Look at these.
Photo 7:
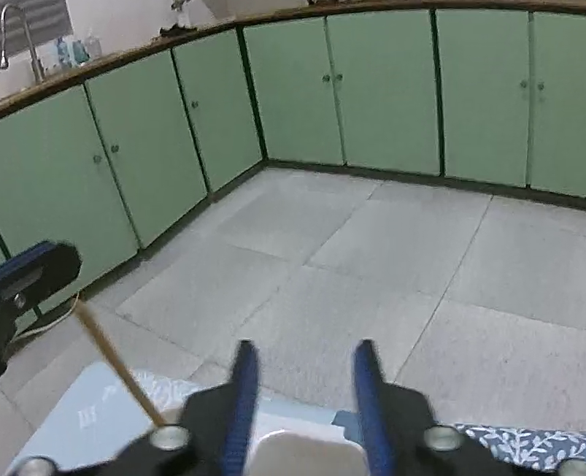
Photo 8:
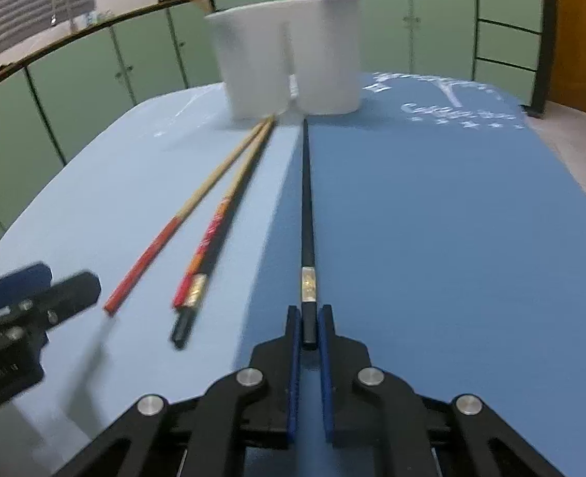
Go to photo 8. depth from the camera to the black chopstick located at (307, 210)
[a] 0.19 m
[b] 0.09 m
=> [a] 0.19 m
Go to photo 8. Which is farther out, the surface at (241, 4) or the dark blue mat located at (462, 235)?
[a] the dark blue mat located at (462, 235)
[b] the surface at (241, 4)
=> [b] the surface at (241, 4)
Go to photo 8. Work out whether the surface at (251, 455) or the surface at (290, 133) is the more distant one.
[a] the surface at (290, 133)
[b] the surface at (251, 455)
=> [a] the surface at (290, 133)
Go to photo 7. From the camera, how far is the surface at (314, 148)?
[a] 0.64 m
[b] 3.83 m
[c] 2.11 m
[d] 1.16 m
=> [c] 2.11 m
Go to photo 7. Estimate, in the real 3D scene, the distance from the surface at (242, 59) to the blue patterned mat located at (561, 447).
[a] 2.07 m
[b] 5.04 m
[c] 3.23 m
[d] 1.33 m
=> [a] 2.07 m
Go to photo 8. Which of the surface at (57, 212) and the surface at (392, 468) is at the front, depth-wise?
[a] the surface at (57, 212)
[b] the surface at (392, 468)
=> [b] the surface at (392, 468)
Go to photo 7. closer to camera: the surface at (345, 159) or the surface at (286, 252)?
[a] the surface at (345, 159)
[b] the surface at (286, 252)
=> [b] the surface at (286, 252)
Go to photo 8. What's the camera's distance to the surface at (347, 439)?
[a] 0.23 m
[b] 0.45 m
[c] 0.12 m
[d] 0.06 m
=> [d] 0.06 m
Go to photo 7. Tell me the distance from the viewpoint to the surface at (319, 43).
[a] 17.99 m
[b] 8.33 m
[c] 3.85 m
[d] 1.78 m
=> [d] 1.78 m
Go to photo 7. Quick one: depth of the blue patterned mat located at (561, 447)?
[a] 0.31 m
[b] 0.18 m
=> [a] 0.31 m
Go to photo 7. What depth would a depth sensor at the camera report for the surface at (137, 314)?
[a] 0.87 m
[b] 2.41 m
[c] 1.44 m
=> [c] 1.44 m
